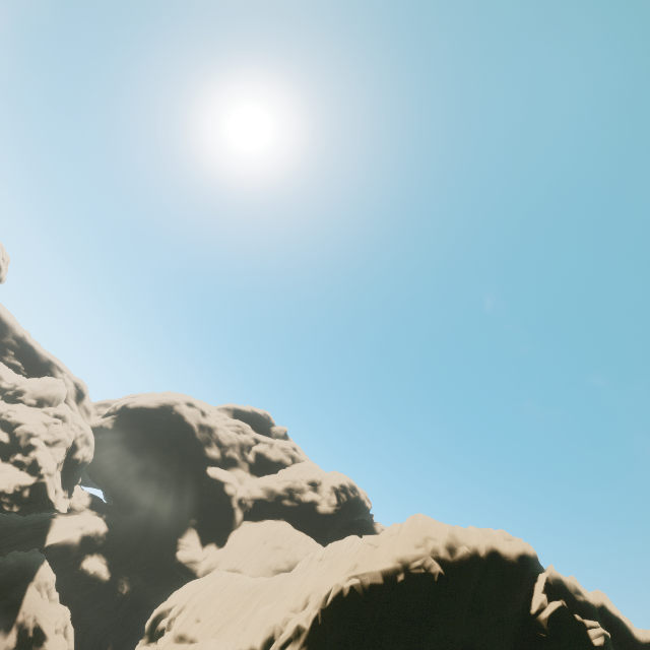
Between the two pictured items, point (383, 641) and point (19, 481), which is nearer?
point (383, 641)

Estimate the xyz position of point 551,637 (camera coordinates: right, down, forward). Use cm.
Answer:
(1231, 1694, 1762)

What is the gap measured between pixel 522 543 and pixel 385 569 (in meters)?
10.3

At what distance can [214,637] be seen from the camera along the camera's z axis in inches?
1155

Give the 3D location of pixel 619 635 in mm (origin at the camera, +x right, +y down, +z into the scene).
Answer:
(19762, 20854, 21844)

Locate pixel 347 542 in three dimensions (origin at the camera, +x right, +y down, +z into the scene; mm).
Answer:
(3001, 28614, 42688)

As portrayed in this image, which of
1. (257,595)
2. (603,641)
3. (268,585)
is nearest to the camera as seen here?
(603,641)

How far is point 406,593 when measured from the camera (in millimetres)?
19812

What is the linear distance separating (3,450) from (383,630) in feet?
216

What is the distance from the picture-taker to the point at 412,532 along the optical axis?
23.0 m

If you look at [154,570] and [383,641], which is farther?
[154,570]

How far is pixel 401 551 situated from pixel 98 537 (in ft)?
275

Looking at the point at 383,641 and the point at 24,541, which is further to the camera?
the point at 24,541

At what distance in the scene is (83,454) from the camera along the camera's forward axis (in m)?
64.8

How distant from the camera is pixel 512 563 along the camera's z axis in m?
21.3

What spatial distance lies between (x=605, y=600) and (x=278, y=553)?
71.6 m

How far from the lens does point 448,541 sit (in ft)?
70.8

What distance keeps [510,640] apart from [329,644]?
1009 cm

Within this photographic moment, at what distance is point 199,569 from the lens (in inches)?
3009

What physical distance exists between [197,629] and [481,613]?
2649 centimetres

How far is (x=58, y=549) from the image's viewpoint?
66.6 m

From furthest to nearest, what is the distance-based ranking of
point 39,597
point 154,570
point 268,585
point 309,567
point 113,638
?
point 154,570, point 113,638, point 39,597, point 309,567, point 268,585

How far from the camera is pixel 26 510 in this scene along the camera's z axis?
4869 cm
